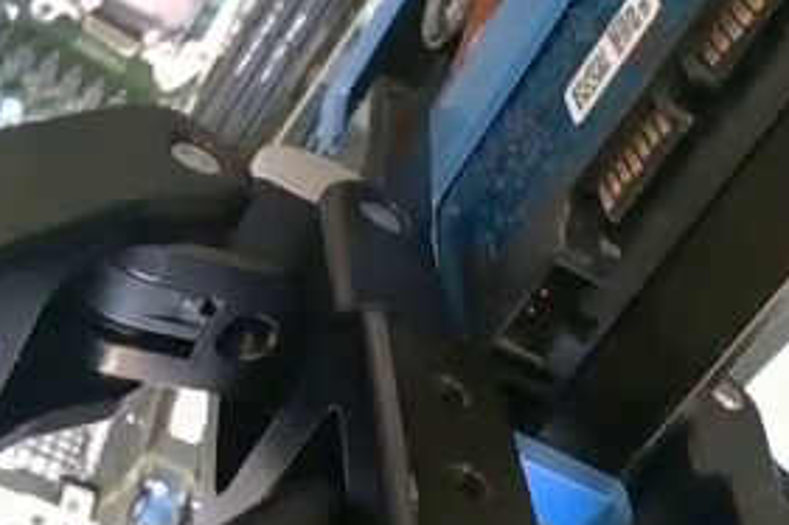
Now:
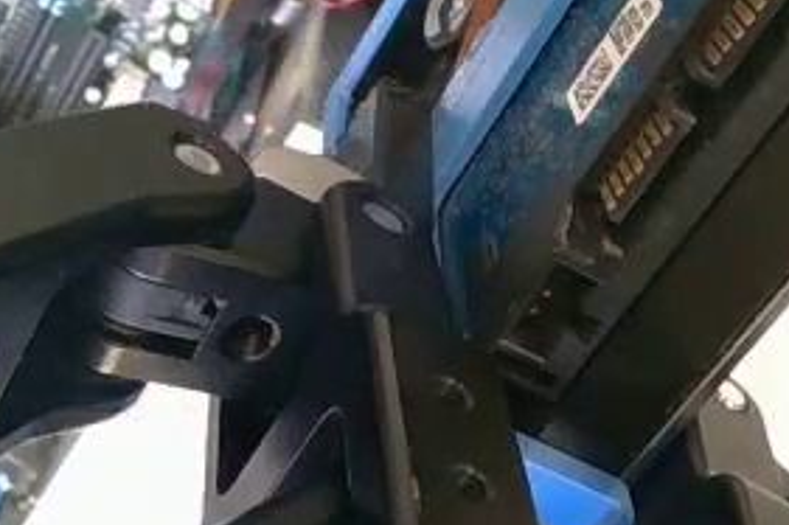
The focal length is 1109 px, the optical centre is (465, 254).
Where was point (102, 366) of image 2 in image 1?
on the gripper
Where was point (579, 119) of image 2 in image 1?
moved
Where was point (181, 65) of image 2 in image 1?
hidden
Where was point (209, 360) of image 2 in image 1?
on the gripper
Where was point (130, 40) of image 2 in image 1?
hidden
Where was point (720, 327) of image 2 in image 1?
on the gripper
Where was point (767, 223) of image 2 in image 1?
on the gripper
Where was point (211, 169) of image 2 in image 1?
on the gripper
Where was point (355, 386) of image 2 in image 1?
on the gripper
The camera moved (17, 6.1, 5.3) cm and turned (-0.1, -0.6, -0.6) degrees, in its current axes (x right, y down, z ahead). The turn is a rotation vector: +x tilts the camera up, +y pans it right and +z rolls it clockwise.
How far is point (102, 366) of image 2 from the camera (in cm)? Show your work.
In image 1: it moves with the camera, so can't triangulate
Depth ~ 9.9 cm
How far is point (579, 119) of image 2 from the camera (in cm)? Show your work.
In image 1: it moved, so can't triangulate
Depth ~ 11.0 cm
